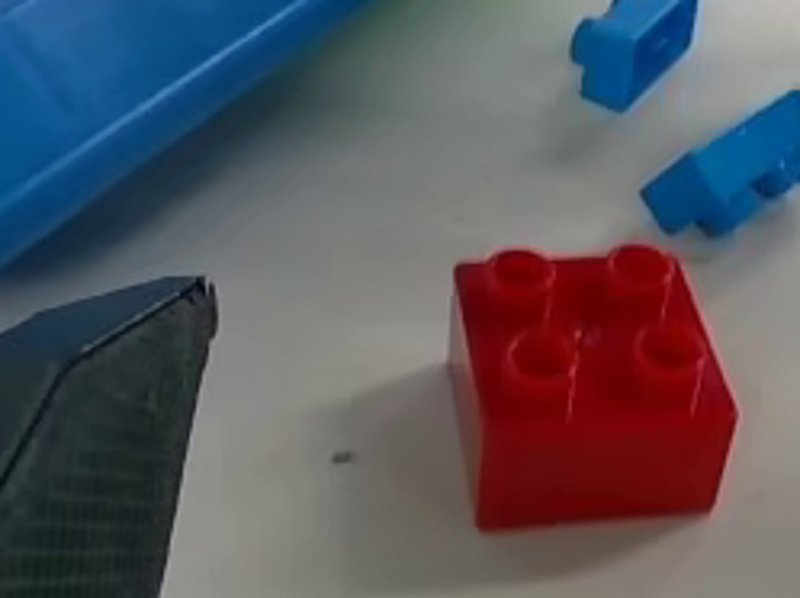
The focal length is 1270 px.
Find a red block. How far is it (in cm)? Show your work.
Location: (595, 403)
Endpoints: (583, 258), (604, 518)
Size in pixels = sqrt((604 - 583)**2 + (518 - 258)**2) = 261 px
Physical size ~ 3.5 cm
Depth = focal length * physical size / size in pixels = 1270 * 3.5 / 261 = 17.0 cm
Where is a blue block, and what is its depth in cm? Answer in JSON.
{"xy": [724, 181], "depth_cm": 20.1}
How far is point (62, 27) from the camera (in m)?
0.17
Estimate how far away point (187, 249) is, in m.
0.20
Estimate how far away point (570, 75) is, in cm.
24.4
